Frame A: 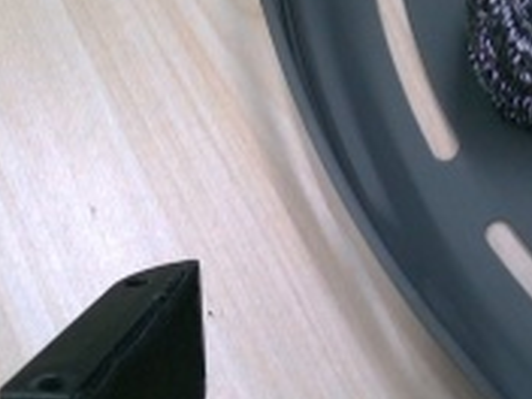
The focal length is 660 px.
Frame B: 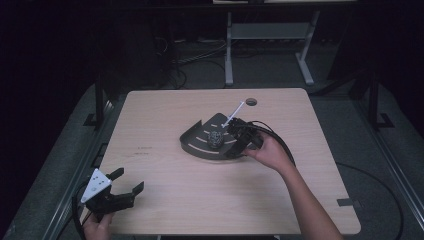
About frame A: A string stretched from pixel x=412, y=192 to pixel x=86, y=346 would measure 11.6 cm.
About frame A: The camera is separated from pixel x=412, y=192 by 17.4 cm.
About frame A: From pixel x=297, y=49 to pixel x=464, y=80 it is 4.7 cm.
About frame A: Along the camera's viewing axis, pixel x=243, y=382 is 17.6 cm out.
